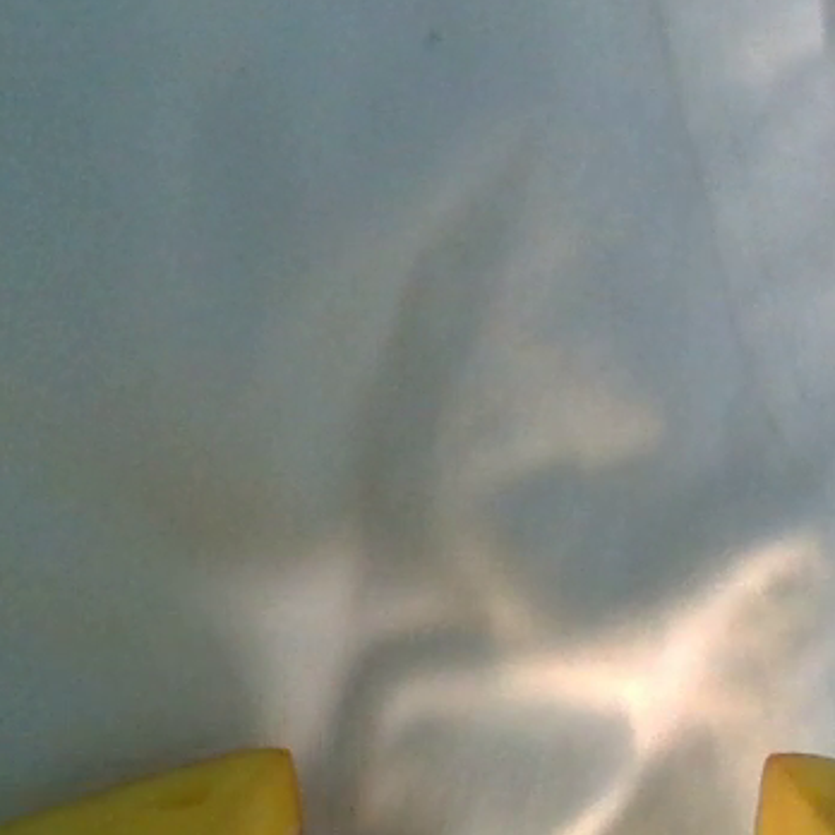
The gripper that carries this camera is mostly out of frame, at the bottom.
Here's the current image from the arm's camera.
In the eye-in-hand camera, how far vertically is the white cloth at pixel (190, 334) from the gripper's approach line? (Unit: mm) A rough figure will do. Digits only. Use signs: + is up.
43
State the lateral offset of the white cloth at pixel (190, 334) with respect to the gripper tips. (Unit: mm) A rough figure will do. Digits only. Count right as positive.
-32
